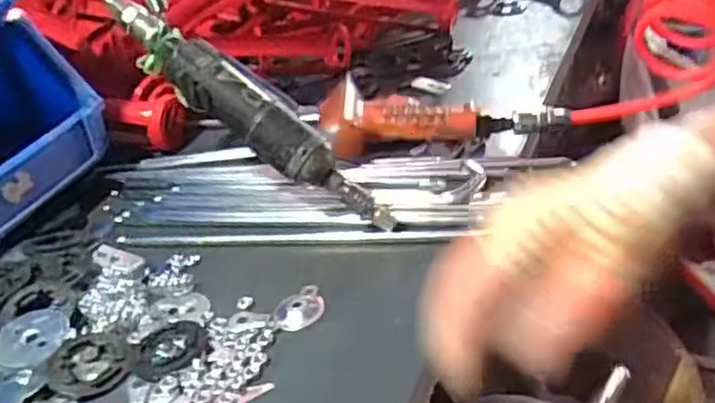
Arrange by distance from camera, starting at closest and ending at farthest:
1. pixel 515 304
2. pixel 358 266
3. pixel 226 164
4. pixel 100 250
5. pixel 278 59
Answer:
pixel 515 304 < pixel 358 266 < pixel 100 250 < pixel 226 164 < pixel 278 59

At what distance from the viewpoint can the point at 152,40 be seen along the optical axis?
0.523 metres

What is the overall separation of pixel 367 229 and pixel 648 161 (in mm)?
243

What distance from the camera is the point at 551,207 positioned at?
1.009 feet

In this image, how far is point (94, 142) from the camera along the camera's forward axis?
2.069 ft

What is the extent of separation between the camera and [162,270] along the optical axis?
519mm

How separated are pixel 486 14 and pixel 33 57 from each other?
1.759 feet

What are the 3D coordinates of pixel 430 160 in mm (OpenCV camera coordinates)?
(63, -35, 586)

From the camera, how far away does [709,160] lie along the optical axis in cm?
30.5

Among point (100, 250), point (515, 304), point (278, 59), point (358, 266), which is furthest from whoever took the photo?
point (278, 59)

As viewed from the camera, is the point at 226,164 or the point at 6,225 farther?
the point at 226,164

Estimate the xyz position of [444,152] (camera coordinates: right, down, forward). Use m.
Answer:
(0.076, -0.043, 0.592)

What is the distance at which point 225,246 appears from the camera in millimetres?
541

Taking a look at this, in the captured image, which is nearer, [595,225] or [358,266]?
[595,225]

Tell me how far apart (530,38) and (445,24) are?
0.106 metres

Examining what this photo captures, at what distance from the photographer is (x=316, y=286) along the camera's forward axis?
47.9 centimetres

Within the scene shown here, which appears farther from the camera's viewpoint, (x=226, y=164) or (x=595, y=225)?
(x=226, y=164)

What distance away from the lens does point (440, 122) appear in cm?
59.6

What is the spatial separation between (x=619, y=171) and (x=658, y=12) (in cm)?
31.5

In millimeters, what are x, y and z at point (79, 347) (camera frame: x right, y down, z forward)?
(-175, 93, 453)

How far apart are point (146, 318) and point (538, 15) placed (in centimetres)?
63.2

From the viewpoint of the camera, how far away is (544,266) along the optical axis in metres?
0.295
